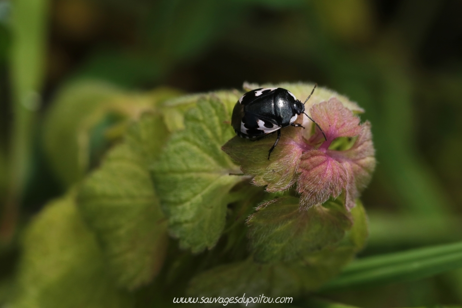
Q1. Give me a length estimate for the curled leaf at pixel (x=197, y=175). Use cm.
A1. 1.4 centimeters

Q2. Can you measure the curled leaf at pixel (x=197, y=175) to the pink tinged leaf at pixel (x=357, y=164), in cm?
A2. 1.4 centimeters

